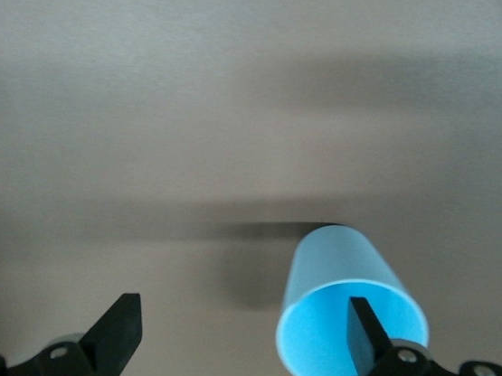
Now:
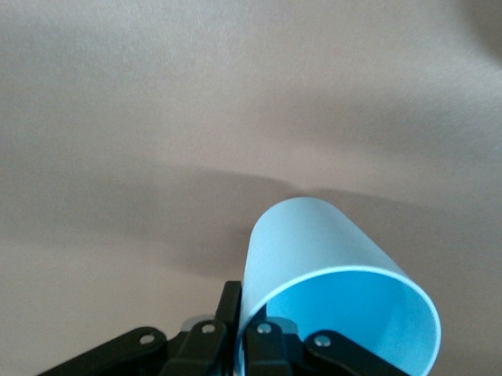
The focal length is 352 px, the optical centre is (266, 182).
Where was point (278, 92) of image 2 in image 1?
[370, 106]
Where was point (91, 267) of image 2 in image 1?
[212, 293]
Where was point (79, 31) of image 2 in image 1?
[182, 85]
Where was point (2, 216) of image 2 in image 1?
[126, 261]
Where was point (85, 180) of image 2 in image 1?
[200, 216]
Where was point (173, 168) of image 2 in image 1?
[280, 191]
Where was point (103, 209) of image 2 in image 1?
[219, 239]
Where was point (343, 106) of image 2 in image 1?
[432, 108]
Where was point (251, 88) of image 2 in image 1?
[345, 107]
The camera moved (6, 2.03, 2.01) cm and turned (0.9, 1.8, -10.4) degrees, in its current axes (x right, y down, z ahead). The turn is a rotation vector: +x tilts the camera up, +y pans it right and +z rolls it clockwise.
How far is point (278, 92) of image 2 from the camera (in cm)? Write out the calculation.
Match in image 1: (370, 106)
Lens distortion: small
Corrected for the turn = (370, 106) rotated by (-0.9, -1.8, 10.4) degrees = (369, 131)
Disparity in x = 369 - 278 = 91 px
Pixels from centre = 369 - 266 = 103 px
Depth = (focal length * move right - pixels from centre * move ahead) / disparity = (352 * 6 - 103 * 2.01) / 91 = (2112 - 207.03) / 91 = 1904.97 / 91 = 20.9 cm
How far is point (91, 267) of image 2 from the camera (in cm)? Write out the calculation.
Match in image 1: (212, 293)
Lens distortion: small
Corrected for the turn = (212, 293) rotated by (-0.9, -1.8, 10.4) degrees = (180, 287)
Disparity in x = 180 - 91 = 89 px
Pixels from centre = 180 - 266 = -86 px
Depth = (focal length * move right - pixels from centre * move ahead) / disparity = (352 * 6 - (-86) * 2.01) / 89 = (2112 - (-172.86)) / 89 = 2284.86 / 89 = 25.7 cm
